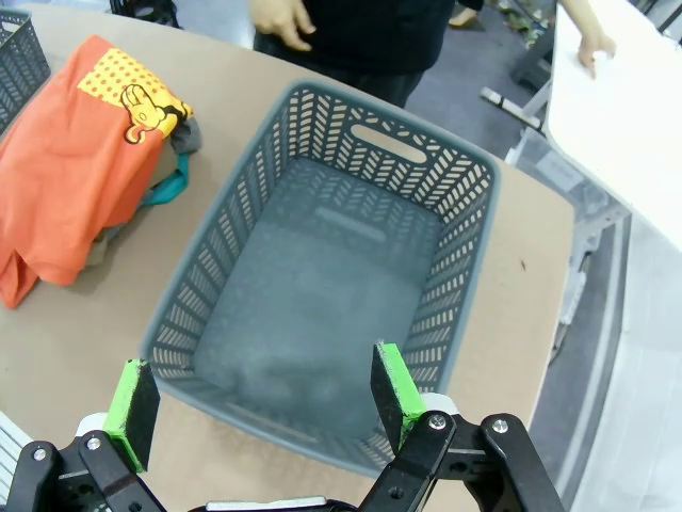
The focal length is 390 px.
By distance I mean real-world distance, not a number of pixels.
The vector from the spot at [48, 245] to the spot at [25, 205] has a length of 5.3 centimetres.
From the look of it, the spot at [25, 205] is 28.5 centimetres from the camera.
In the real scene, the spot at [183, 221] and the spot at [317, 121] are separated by 18.3 centimetres, point to point.
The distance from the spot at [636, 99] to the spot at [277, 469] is 99.9 centimetres.
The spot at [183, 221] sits 40.7 centimetres from the camera.
